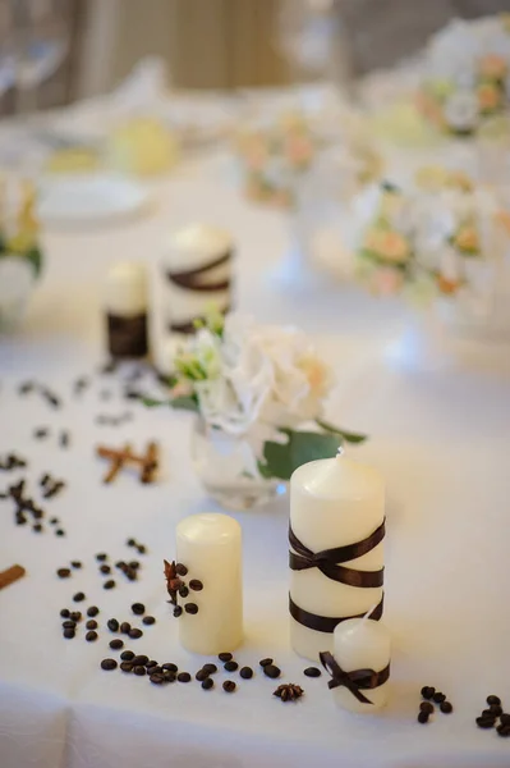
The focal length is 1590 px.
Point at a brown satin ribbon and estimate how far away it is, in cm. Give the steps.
Location: (339, 557)
Edge pixels: (289, 556), (384, 568)
Apparent span = √((384 - 289)² + (568 - 556)²) = 96 px
Real span ≈ 6.8 cm
Depth = focal length · real span / apparent span = 1590 · 6.8 / 96 = 112.6 cm
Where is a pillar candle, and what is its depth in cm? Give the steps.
Location: (330, 526)
Edge pixels: (315, 659), (345, 457)
Apparent span = √((345 - 315)² + (659 - 457)²) = 204 px
Real span ≈ 14.5 cm
Depth = focal length · real span / apparent span = 1590 · 14.5 / 204 = 113.0 cm
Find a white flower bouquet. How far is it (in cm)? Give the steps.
Location: (258, 391)
Edge pixels: (192, 337), (332, 452)
Apparent span = √((332 - 192)² + (452 - 337)²) = 181 px
Real span ≈ 15.1 cm
Depth = focal length · real span / apparent span = 1590 · 15.1 / 181 = 132.6 cm
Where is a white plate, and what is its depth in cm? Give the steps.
Location: (90, 199)
Edge pixels: (38, 202), (148, 196)
Apparent span = √((148 - 38)² + (202 - 196)²) = 110 px
Real span ≈ 15.4 cm
Depth = focal length · real span / apparent span = 1590 · 15.4 / 110 = 222.6 cm
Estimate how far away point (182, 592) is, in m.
1.16
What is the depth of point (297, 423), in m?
1.33
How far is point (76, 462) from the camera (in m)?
1.47
